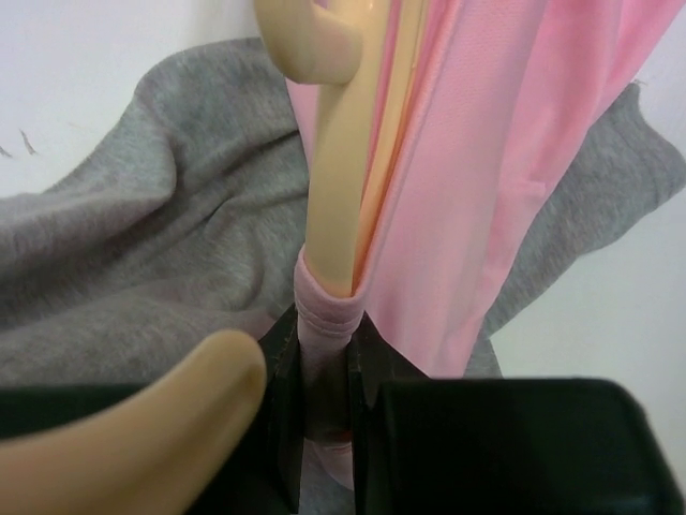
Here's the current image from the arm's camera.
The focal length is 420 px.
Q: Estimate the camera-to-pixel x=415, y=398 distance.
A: Close to 0.033 m.
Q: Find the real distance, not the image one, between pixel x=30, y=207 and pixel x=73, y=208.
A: 0.015 m or so.
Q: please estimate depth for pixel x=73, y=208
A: Pixel x=73, y=208 sits about 0.182 m away.
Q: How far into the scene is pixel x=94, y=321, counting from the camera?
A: Looks like 0.156 m.
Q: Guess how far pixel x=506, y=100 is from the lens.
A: Pixel x=506, y=100 sits about 0.192 m away.
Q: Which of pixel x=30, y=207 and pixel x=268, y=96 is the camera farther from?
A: Pixel x=268, y=96 is further away.
